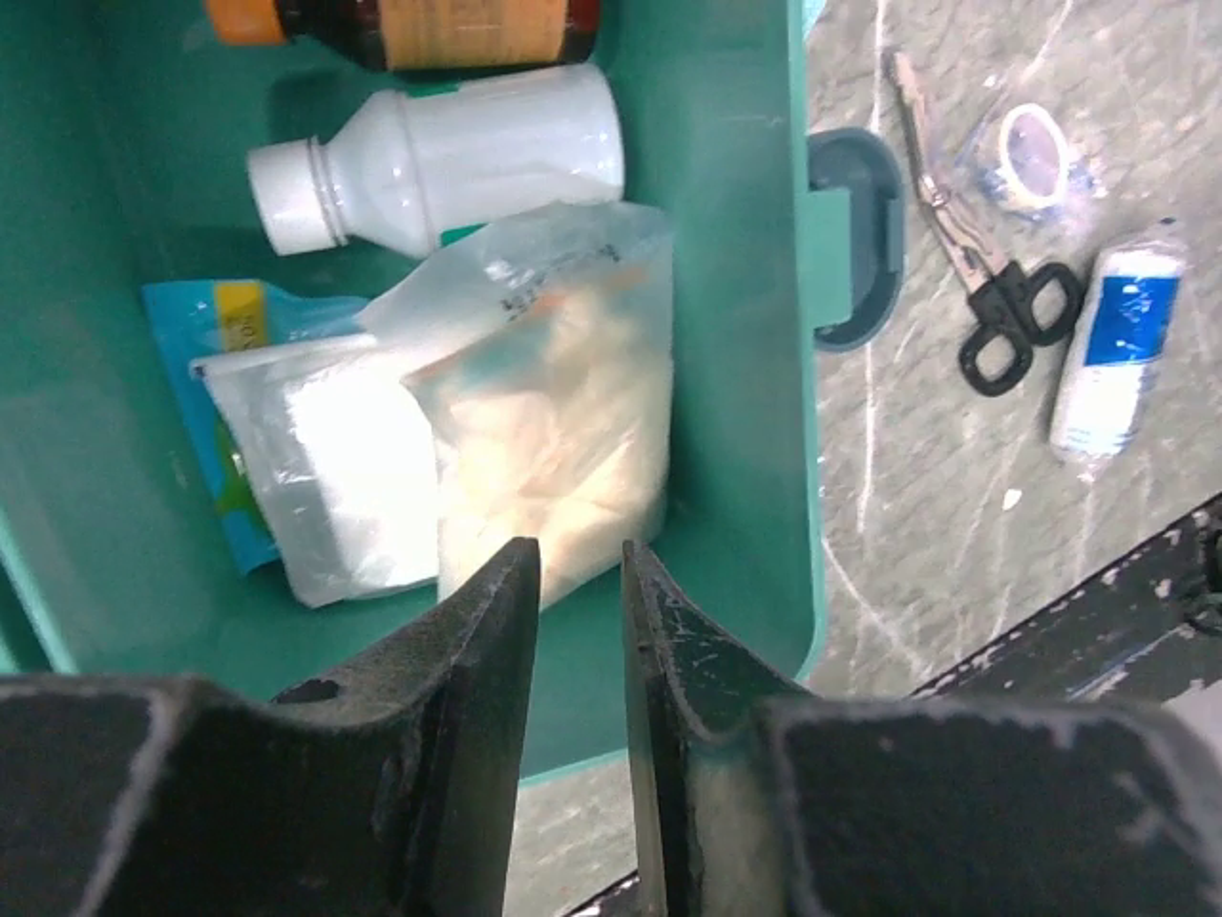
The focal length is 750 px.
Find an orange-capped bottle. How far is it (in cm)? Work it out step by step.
Pixel: (379, 33)
Opposite edges: (218, 35), (594, 35)
Apparent span = 594 - 218 = 376 px
Real span ~ 9.7 cm
Distance = focal length * real span / apparent span = 750 * 9.7 / 376 = 19.3 cm
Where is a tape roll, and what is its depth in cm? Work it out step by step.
Pixel: (1033, 148)
Opposite edges: (1033, 104), (1033, 211)
Apparent span = 211 - 104 = 107 px
Real span ~ 3.9 cm
Distance = focal length * real span / apparent span = 750 * 3.9 / 107 = 27.3 cm
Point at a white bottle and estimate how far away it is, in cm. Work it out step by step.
Pixel: (413, 170)
Opposite edges: (262, 215), (615, 111)
Apparent span = sqrt((615 - 262)**2 + (215 - 111)**2) = 368 px
Real span ~ 9.9 cm
Distance = focal length * real span / apparent span = 750 * 9.9 / 368 = 20.2 cm
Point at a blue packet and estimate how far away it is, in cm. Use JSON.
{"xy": [201, 316], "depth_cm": 21.4}
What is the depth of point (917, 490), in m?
0.334
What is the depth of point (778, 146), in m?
0.147
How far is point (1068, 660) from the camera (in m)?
0.397
